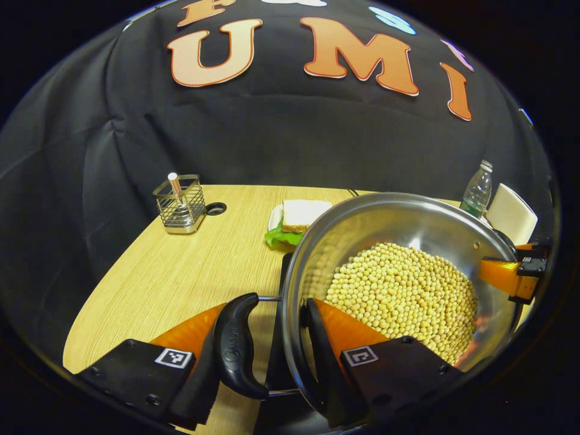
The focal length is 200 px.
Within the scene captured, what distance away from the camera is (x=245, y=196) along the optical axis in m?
0.527

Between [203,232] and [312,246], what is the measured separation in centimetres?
29.7

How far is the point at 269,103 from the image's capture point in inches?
17.09

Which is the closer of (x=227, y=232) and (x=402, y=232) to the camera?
(x=402, y=232)

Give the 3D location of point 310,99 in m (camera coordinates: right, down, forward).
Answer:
(0.068, -0.355, 0.424)

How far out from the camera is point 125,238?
473 mm

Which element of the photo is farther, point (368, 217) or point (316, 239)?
point (368, 217)

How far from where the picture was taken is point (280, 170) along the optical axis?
22.83 inches

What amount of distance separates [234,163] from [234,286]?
1.448 feet

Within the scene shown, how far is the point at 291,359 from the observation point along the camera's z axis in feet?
0.244

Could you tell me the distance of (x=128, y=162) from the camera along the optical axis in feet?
1.443

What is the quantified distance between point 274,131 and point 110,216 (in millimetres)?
587

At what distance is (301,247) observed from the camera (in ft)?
0.461

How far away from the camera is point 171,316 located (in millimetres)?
198

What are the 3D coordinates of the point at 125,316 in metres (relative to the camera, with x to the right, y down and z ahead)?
(-0.237, 0.173, 0.170)

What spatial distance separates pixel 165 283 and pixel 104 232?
1.325 feet

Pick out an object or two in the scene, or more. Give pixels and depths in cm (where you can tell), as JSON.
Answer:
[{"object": "cooktop", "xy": [273, 353]}, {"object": "sandwich", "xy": [303, 214], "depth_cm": 38.2}, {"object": "black handle", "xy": [236, 347], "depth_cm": 7.5}, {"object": "wire rack", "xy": [179, 205]}, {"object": "steel pot", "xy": [397, 223], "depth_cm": 22.0}]

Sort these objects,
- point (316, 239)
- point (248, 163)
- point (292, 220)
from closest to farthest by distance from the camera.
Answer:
point (316, 239)
point (292, 220)
point (248, 163)
